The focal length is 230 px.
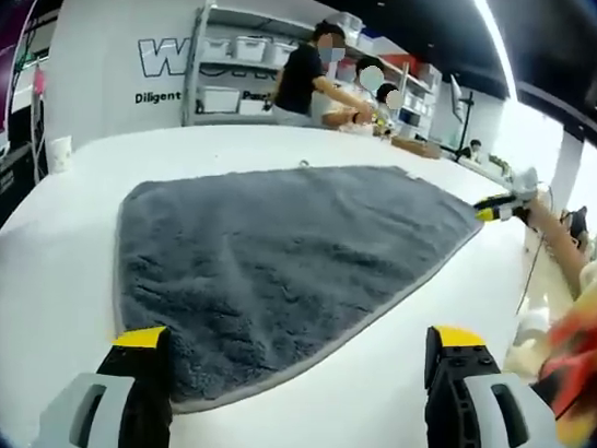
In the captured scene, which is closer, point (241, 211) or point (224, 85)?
point (241, 211)

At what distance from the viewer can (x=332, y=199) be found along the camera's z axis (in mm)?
348

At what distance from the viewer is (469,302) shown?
188 millimetres

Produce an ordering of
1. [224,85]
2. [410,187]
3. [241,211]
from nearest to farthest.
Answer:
[241,211] → [410,187] → [224,85]

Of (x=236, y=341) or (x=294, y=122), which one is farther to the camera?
(x=294, y=122)

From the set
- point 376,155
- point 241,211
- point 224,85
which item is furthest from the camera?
point 224,85

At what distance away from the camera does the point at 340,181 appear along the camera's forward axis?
16.97 inches

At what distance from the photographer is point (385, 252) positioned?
24.0 cm

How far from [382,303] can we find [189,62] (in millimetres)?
2794

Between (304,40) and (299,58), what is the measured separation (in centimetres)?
170.8

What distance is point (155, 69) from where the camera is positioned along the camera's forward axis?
171.1 cm

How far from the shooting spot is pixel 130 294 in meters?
0.132

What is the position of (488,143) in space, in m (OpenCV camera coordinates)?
(4.187, -1.807, 3.604)

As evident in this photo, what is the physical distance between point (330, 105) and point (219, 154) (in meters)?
1.328

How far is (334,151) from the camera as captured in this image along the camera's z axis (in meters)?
0.729

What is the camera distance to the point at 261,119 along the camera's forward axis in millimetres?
2349

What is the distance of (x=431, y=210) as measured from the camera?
395 millimetres

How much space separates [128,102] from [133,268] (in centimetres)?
263.6

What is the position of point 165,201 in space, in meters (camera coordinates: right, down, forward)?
(-0.170, -0.030, 0.262)

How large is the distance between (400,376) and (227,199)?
0.897 feet

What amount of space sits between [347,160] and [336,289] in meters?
0.524

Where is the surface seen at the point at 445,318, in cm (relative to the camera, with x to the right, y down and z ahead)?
(13.4, 8.5, 16.7)
